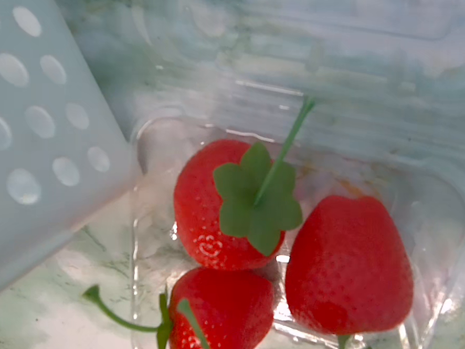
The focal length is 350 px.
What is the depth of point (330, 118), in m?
0.118
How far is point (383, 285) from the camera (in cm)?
9.9
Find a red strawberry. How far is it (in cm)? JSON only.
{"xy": [349, 284], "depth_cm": 9.8}
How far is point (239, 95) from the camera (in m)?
0.123
